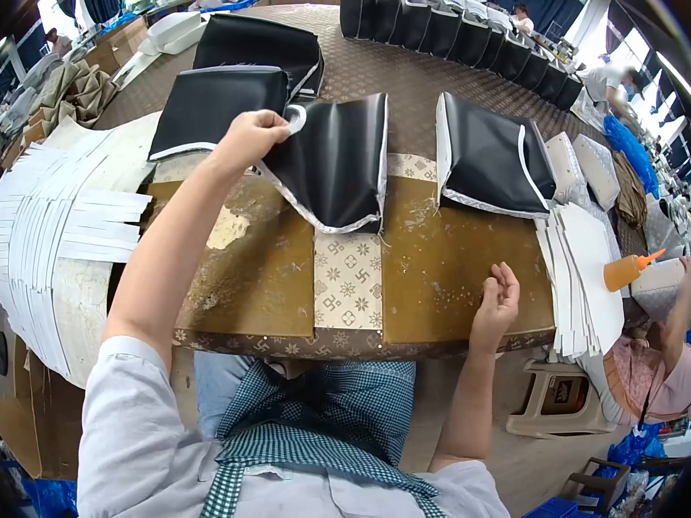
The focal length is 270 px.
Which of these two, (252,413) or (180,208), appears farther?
(252,413)

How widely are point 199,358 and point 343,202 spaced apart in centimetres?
45.5

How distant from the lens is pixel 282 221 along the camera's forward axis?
444 millimetres

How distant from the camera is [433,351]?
1.322 feet

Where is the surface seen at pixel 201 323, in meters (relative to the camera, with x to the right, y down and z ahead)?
(-0.224, 0.101, 0.361)

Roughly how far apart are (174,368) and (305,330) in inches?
41.59

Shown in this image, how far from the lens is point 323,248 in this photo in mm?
438

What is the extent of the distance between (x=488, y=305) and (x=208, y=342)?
440 mm

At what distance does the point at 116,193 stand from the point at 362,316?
1.800 feet

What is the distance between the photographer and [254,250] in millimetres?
417

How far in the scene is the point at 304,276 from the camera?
1.350ft

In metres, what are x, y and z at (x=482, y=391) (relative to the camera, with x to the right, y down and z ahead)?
(0.214, 0.206, 0.334)

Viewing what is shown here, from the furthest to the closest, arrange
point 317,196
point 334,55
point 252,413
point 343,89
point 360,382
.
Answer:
point 334,55 > point 343,89 > point 360,382 > point 252,413 > point 317,196

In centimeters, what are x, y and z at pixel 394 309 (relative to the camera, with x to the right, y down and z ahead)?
(7.7, 7.8, 40.4)

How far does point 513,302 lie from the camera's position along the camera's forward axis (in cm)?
34.9

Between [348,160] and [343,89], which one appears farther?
[343,89]

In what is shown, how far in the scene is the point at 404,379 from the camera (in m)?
0.522

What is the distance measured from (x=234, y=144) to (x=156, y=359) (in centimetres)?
24.2

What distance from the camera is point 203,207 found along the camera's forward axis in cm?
25.4

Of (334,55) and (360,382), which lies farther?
(334,55)

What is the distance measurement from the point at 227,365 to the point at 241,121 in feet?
1.566

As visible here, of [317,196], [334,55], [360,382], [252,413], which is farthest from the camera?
[334,55]

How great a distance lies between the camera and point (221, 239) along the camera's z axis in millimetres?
418
